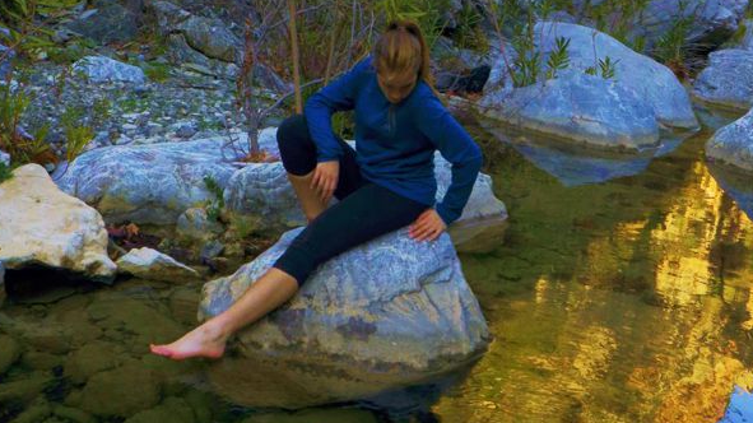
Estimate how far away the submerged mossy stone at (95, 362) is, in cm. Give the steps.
Endpoints: (64, 377), (120, 346)
Real span ≈ 30.0 cm
Span in the image = √((120 − 64)² + (377 − 346)²) = 64 px
Focal length ≈ 840 px
Distance from the camera = focal length × real span ÷ span in the image = 840 × 30.0 ÷ 64 = 393.8 cm
